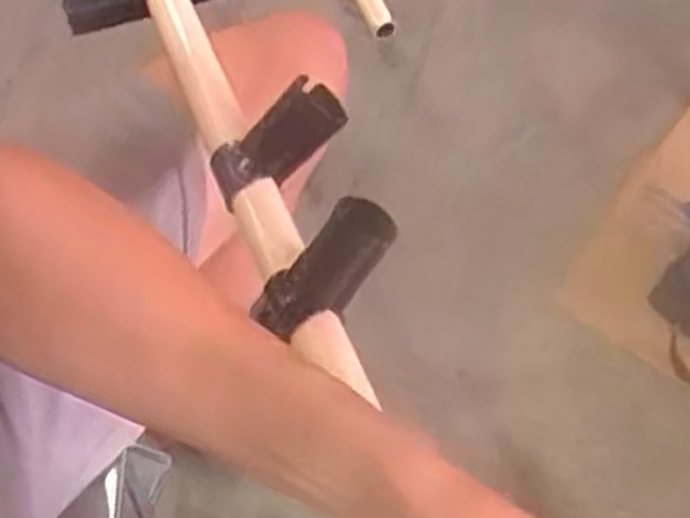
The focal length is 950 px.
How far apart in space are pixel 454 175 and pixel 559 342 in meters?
0.239

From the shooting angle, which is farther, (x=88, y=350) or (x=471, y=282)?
(x=471, y=282)

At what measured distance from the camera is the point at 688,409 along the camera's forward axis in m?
1.052

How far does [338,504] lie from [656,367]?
0.783m

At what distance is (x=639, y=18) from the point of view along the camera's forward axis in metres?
1.405

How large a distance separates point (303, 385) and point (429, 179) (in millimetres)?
817

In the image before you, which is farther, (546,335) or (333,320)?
(546,335)

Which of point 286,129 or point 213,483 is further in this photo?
point 213,483

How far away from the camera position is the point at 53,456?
0.534 m

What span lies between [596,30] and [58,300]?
118.4cm

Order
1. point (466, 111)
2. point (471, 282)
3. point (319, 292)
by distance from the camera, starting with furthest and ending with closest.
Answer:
point (466, 111), point (471, 282), point (319, 292)

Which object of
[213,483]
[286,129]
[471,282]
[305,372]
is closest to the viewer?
[305,372]

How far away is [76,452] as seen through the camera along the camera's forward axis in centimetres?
53.9

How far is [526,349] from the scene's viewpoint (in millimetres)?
1041

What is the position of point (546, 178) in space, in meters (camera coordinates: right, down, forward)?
(0.242, -0.097, 1.163)

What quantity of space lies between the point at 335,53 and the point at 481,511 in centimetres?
35.7

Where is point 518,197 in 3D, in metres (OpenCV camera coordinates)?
(0.203, -0.073, 1.138)

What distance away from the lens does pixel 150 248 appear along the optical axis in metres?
0.390

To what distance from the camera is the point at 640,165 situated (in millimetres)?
1188

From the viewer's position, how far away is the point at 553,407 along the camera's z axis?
1.020 meters

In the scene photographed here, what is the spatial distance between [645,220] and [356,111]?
1.228 ft

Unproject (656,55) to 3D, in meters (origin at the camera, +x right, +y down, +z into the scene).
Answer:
(0.443, -0.290, 1.383)

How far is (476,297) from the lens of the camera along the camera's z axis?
1.060 meters
